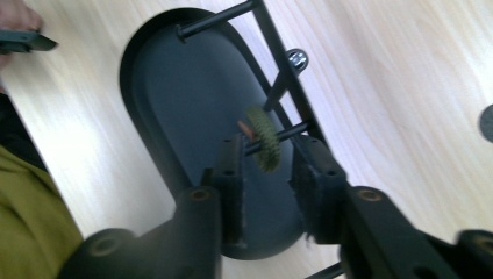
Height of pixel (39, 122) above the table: 0.00 meters
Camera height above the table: 0.31 meters
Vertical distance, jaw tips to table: 0.20 meters
